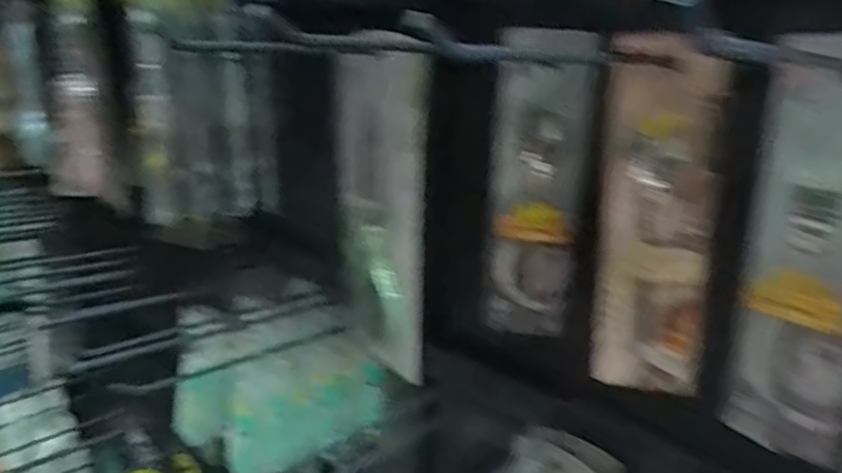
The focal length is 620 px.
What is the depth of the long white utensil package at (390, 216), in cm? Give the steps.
Edges: (390, 52), (390, 368)
True size ≈ 25.9 cm
Size in pixels = 368 − 52 = 316 px
Distance = focal length × true size / size in pixels = 620 × 25.9 / 316 = 50.8 cm
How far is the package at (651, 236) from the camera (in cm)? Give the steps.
Edges: (674, 33), (637, 389)
True size ≈ 24.0 cm
Size in pixels = √((674 − 637)² + (389 − 33)²) = 358 px
Distance = focal length × true size / size in pixels = 620 × 24.0 / 358 = 41.6 cm
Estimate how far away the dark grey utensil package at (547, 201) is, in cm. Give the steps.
Edges: (551, 29), (525, 335)
True size ≈ 24.3 cm
Size in pixels = √((551 − 525)² + (335 − 29)²) = 307 px
Distance = focal length × true size / size in pixels = 620 × 24.3 / 307 = 49.1 cm
